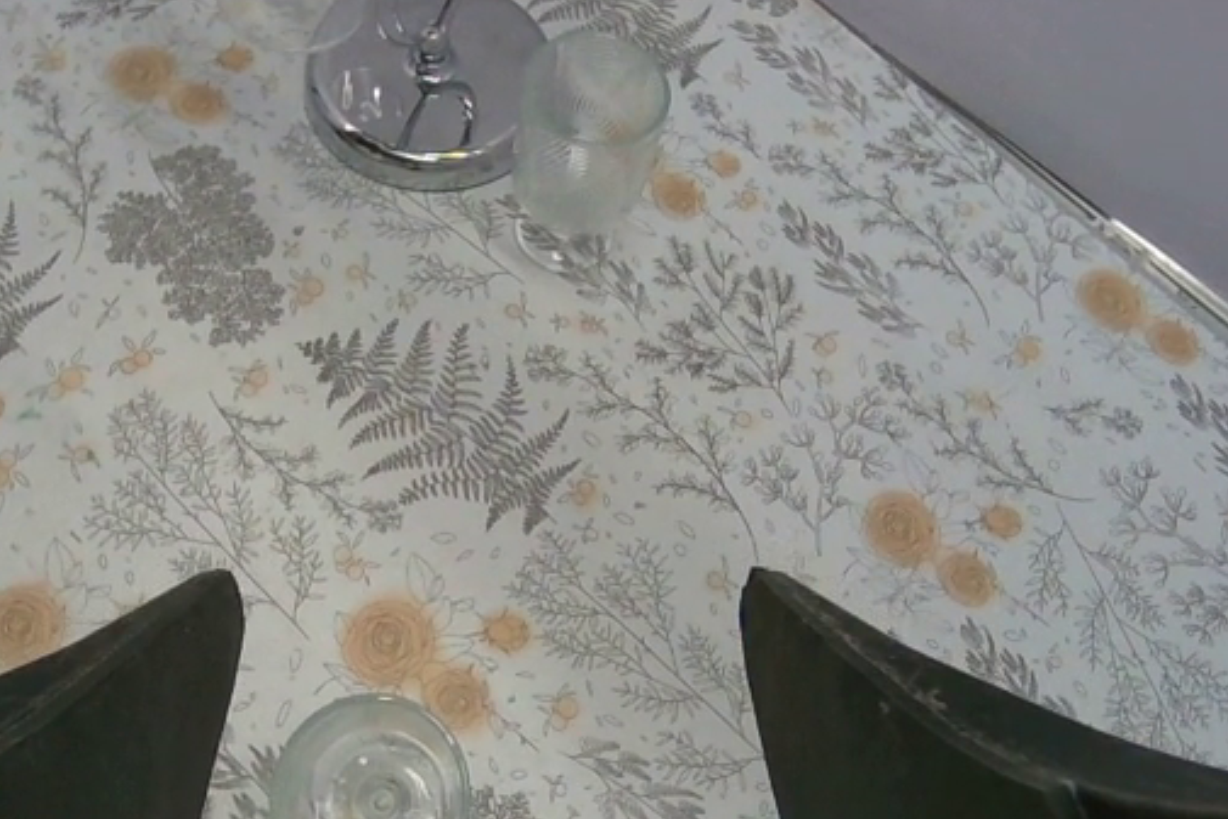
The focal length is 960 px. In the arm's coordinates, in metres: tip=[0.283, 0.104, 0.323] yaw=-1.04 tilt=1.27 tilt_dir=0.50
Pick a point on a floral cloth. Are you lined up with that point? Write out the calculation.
Floral cloth: pixel (74, 339)
Spot straight below the gripper: (455, 742)
Error right in the picture: about -0.199 m
Error up in the picture: about 0.212 m
Picture right, in the arm's axes = (cos(yaw), sin(yaw)) = (cos(-1.04), sin(-1.04)) = (0.506, -0.862)
Picture up, in the arm's axes = (-sin(yaw), cos(yaw)) = (0.862, 0.506)
Move = error right * picture right + error up * picture up = -0.199 * (0.506, -0.862) + 0.212 * (0.862, 0.506) = (0.082, 0.279) m
Goal = tip + move = (0.283, 0.104) + (0.082, 0.279) = (0.365, 0.383) m
Length of the move = sqrt(0.082^2 + 0.279^2) = 0.291 m
Lined up (within 0.02 m)? 0.291 >= 0.02, so no
